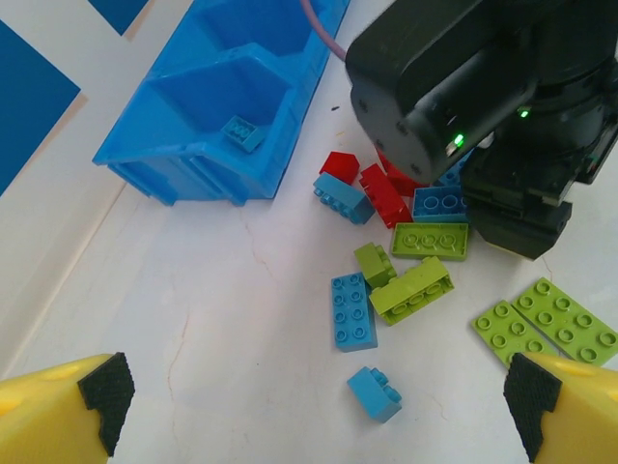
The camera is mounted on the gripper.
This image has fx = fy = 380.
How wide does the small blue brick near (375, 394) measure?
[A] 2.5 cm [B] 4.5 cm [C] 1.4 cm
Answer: A
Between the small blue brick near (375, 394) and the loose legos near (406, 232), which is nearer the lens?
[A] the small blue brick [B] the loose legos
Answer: A
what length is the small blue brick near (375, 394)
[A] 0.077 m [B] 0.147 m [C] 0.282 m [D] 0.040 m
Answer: D
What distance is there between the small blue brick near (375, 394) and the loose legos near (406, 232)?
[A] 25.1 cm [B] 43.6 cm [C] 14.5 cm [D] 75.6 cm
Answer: C
